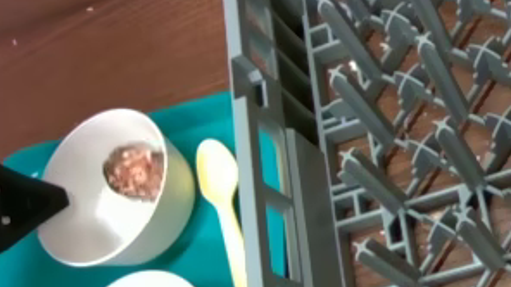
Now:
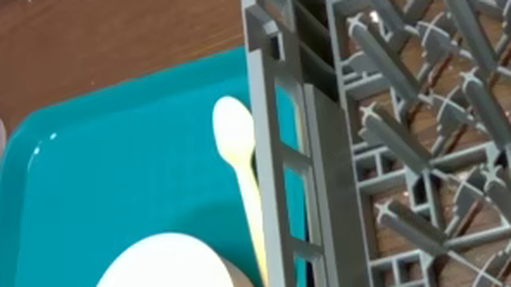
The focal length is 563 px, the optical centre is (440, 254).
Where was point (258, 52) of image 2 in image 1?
[243, 99]
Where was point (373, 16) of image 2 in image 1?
[352, 65]
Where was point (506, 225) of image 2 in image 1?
[478, 262]
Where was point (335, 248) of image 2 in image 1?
[314, 284]
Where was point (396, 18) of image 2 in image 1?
[373, 67]
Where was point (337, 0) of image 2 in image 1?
[318, 50]
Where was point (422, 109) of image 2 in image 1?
[397, 153]
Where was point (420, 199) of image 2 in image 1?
[396, 238]
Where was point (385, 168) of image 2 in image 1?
[363, 208]
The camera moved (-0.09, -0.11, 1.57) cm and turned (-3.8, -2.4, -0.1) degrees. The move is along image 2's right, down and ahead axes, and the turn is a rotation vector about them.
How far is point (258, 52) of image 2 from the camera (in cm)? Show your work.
Same point in image 1: (243, 99)
Lens distortion: small
With the camera's turn undone = (243, 99) rotated by (3.8, 2.4, 0.1) degrees = (266, 60)
Disparity in x = 266 - 258 = 8 px, too small to triangulate
Depth ≈ 29.6 cm
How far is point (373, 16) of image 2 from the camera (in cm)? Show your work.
Same point in image 1: (352, 65)
Lens distortion: small
With the camera's turn undone = (352, 65) rotated by (3.8, 2.4, 0.1) degrees = (375, 24)
Disparity in y = 24 - 16 = 8 px, too small to triangulate
Depth ≈ 39.2 cm
